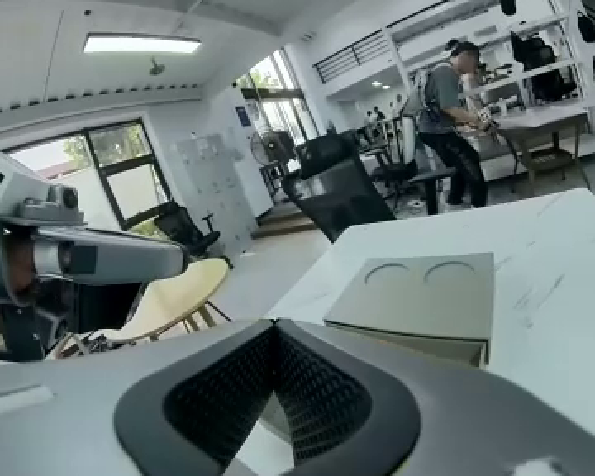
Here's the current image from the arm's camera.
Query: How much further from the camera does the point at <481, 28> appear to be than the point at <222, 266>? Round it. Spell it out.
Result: Three hundred thirty-four centimetres.
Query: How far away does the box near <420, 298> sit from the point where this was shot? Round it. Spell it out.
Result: Thirty-six centimetres.
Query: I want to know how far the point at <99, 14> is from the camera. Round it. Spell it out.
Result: One hundred twenty-two centimetres.
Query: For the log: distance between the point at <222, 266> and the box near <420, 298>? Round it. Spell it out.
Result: Eighty-nine centimetres.
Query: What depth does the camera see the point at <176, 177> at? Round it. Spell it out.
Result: Three hundred thirty-seven centimetres.
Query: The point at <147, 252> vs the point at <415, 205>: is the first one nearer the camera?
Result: Yep.
